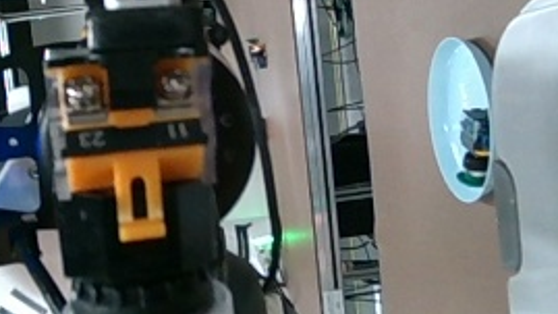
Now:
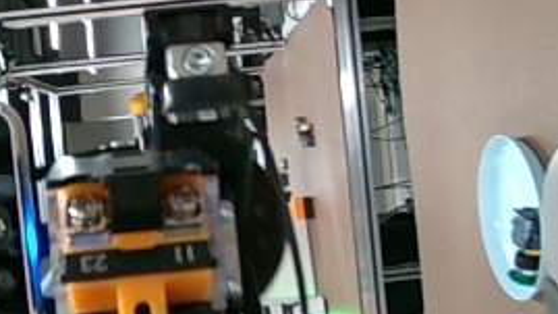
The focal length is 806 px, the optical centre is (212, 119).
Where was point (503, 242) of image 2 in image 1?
[452, 145]
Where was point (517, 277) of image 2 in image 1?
[466, 179]
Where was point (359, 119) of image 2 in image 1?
[311, 40]
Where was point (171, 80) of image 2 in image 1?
moved
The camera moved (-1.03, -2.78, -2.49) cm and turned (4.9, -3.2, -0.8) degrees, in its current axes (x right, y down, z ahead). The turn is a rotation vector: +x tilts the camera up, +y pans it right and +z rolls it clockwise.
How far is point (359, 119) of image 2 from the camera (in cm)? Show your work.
Match in image 1: (311, 40)
Lens distortion: small
Without the rotation = (311, 40) rotated by (-4.9, 3.2, 0.8) degrees = (357, 111)
Disparity in y = 111 - 119 = -8 px, too small to triangulate
Estimated depth ≈ 202.0 cm
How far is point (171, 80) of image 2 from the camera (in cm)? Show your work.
Match in image 1: it moved, so can't triangulate
Estimated depth ≈ 34.3 cm
